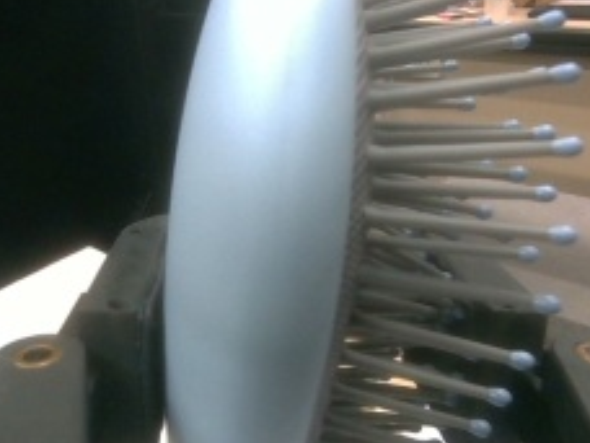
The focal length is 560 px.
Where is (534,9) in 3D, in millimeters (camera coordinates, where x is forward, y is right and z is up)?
(1601, 650, 581)

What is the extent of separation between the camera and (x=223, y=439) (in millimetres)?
64

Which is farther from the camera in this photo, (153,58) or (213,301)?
(153,58)

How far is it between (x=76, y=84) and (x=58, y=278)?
3.212 feet

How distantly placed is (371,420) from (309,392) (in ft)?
0.063

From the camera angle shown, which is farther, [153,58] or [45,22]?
[153,58]

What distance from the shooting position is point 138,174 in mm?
1607

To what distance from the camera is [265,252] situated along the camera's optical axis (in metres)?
0.059

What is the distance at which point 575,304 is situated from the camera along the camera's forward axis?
166.3 cm

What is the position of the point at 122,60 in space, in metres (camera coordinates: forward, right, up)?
(1.456, -0.458, 0.428)

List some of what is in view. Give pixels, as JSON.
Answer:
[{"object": "bristles", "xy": [454, 167]}]

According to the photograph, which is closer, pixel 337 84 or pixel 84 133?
pixel 337 84

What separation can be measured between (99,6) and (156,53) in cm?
18.1

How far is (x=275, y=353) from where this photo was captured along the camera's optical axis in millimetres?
61

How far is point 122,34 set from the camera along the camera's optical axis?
1.421 meters

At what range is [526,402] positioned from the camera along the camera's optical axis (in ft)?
0.255

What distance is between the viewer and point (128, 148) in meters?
1.571

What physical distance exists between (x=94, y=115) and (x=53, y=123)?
12.1cm
